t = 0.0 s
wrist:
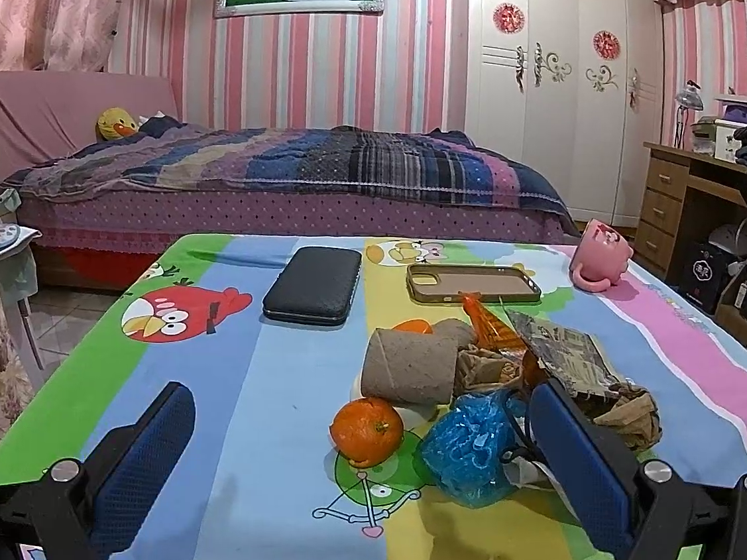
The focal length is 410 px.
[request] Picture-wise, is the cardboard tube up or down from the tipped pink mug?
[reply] down
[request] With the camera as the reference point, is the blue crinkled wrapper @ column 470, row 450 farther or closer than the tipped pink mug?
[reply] closer
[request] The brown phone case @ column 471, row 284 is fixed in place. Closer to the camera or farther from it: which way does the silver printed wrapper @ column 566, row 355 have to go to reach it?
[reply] farther
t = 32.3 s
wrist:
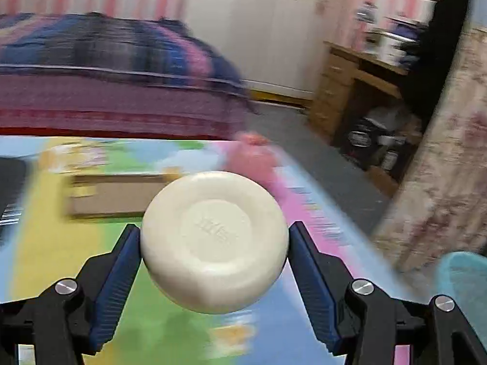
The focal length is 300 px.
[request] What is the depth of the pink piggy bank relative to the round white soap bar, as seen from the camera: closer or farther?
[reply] farther
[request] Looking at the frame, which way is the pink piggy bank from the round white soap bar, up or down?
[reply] up
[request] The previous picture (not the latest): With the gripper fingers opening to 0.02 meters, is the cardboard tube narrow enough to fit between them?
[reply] no
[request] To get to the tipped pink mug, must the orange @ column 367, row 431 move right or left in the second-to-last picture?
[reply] right
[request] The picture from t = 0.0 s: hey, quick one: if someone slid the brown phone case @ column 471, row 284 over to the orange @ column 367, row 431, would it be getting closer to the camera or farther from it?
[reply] closer
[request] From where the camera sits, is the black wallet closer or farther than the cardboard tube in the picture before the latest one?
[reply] farther
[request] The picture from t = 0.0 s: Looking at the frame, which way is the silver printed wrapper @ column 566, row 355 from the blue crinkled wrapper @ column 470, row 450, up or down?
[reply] up
